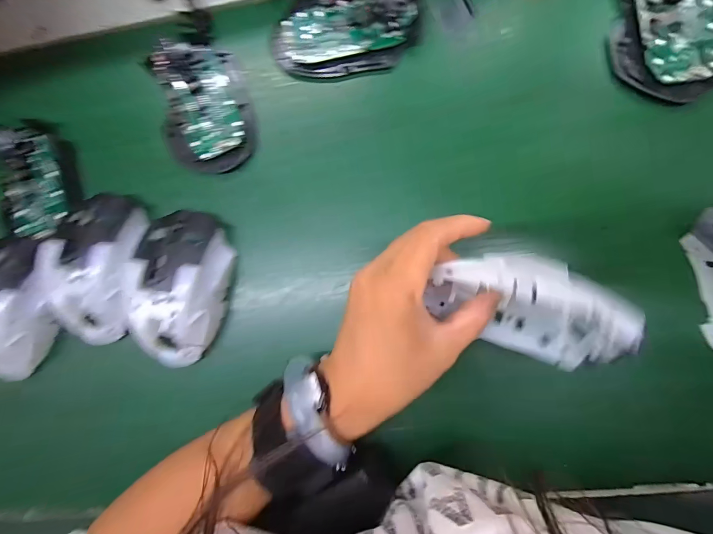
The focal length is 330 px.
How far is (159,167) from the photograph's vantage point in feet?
0.977

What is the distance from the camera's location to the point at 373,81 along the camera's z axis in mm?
261

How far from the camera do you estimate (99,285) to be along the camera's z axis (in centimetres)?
23.0

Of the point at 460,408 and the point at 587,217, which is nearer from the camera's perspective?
the point at 460,408

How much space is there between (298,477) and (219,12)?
0.353 m

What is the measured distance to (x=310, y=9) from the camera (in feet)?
0.837

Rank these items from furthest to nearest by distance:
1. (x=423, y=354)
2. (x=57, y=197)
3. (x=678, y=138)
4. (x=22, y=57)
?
1. (x=22, y=57)
2. (x=57, y=197)
3. (x=678, y=138)
4. (x=423, y=354)

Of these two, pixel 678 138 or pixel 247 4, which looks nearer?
pixel 678 138

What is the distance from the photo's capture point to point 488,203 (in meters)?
0.301

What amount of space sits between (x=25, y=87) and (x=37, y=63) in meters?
0.030

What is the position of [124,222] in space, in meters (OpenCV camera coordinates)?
(-0.175, -0.033, 0.247)

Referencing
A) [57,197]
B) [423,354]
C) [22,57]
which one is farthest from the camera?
[22,57]

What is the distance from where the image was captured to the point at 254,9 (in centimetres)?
26.9

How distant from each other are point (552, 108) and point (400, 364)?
242mm

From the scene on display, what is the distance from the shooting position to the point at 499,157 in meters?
0.290

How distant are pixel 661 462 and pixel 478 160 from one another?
0.269m

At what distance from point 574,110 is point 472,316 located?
0.644 feet

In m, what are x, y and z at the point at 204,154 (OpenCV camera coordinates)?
(-0.118, -0.087, 0.255)

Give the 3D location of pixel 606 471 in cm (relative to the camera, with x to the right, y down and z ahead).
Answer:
(18.3, 15.0, 24.1)

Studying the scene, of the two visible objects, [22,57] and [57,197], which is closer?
[57,197]

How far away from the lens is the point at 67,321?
24.7cm

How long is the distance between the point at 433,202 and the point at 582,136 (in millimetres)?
124

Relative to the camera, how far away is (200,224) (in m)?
0.245
